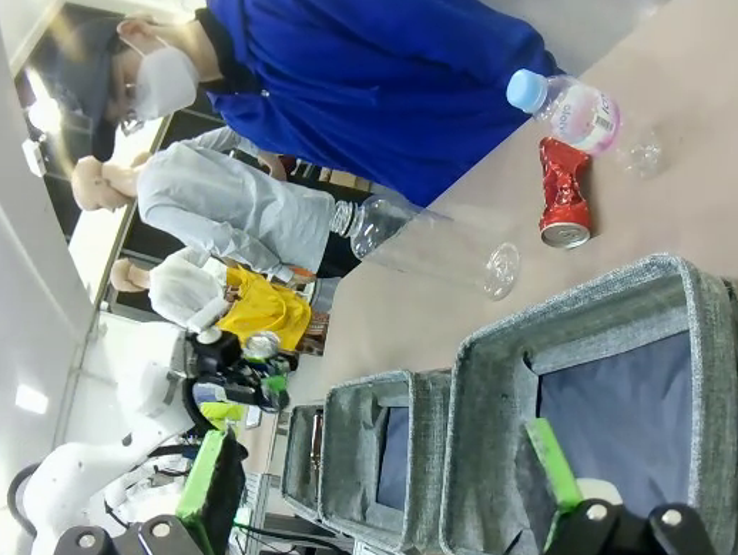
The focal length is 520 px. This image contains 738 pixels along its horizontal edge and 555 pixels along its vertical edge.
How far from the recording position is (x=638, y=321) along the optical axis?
1.303 ft

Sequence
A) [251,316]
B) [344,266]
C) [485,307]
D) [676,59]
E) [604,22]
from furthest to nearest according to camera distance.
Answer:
[251,316], [604,22], [344,266], [485,307], [676,59]

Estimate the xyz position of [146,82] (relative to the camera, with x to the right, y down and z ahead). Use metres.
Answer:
(-0.334, -0.297, 0.695)

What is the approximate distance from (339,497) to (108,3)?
4.040 metres

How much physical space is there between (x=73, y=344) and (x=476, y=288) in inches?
199.69

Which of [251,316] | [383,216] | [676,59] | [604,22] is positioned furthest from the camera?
[251,316]

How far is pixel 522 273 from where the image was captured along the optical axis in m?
0.611

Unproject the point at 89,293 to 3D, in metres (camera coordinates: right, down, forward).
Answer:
(-2.988, 0.141, 4.987)

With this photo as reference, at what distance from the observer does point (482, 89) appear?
727mm

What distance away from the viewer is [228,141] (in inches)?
63.66

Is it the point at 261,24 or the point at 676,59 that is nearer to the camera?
the point at 676,59

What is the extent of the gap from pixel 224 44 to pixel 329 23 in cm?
19.0

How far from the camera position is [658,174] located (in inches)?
16.91

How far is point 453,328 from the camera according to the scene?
0.733 metres

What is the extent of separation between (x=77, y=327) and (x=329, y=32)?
16.643 ft

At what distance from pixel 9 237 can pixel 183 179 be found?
2.317 metres

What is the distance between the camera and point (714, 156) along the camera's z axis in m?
0.369

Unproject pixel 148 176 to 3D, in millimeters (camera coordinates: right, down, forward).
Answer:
(-630, -295, 1381)

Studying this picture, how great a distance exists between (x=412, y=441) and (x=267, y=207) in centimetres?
109.6

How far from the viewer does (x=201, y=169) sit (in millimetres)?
1455

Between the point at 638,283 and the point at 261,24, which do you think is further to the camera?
the point at 261,24

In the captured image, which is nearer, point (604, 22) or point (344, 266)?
point (344, 266)

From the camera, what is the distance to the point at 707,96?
0.383 meters
